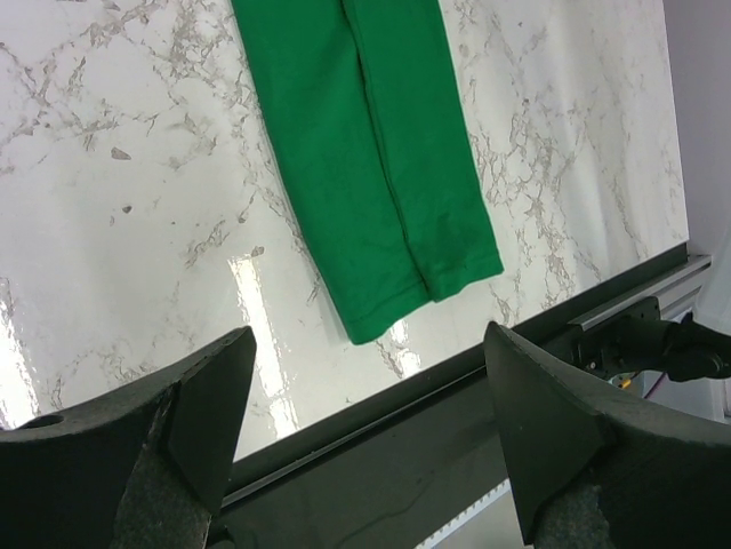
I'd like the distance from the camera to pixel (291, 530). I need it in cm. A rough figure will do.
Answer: 33 cm
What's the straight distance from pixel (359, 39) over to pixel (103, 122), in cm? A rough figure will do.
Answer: 19 cm
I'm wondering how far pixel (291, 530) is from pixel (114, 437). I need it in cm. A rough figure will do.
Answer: 31 cm
